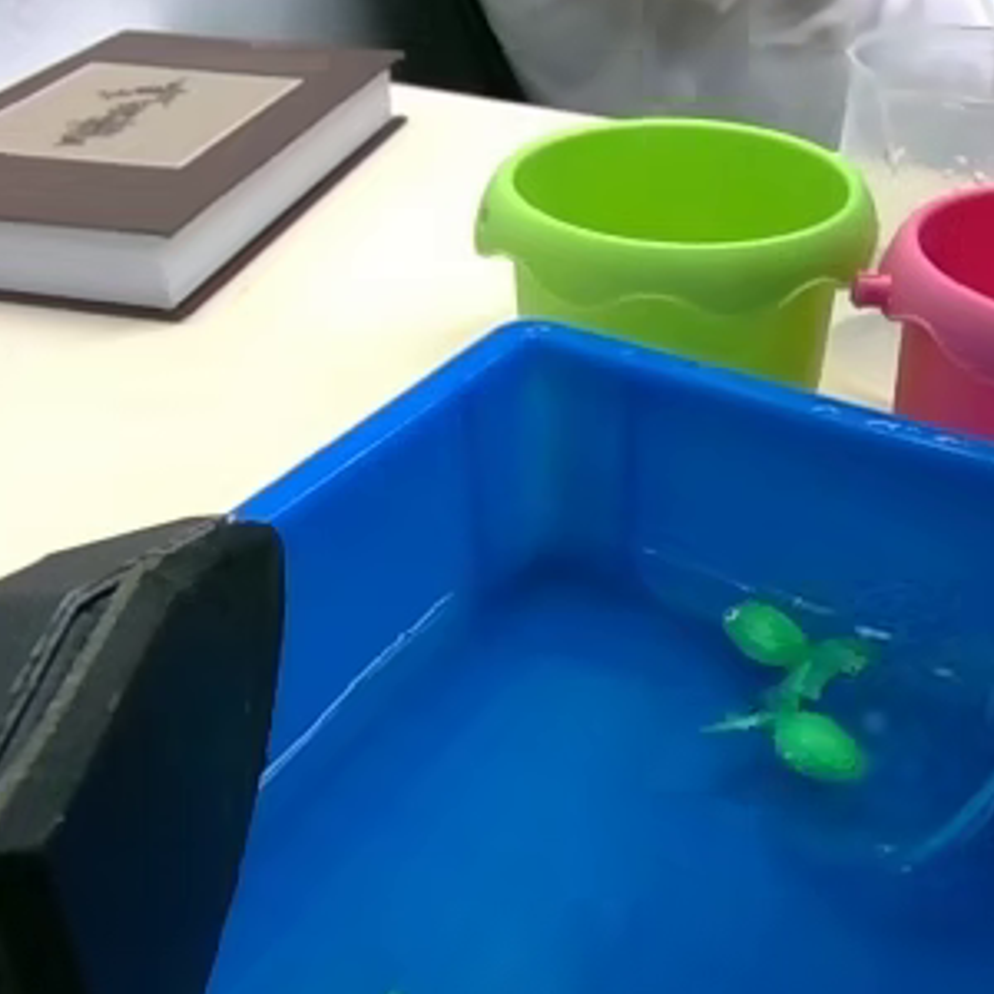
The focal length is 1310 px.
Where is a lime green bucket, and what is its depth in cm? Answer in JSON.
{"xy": [624, 260], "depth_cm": 33.4}
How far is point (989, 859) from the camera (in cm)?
27.4
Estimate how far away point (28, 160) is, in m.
0.563
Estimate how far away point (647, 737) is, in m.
0.308
